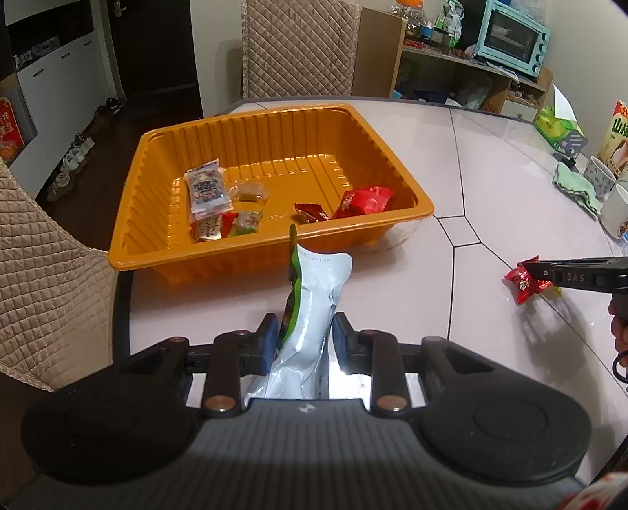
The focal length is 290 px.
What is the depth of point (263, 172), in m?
0.361
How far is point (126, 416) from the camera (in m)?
0.048
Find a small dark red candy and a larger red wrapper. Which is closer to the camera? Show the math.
Small dark red candy: pixel (312, 213), depth ≈ 30.0 cm
Larger red wrapper: pixel (363, 200), depth ≈ 27.0 cm
Comparison: 27.0 < 30.0
Closer: larger red wrapper
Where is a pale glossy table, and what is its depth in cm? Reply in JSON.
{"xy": [491, 188], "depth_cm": 38.3}
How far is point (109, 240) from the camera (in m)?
1.236
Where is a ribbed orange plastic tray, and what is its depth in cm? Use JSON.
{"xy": [271, 243], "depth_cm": 21.1}
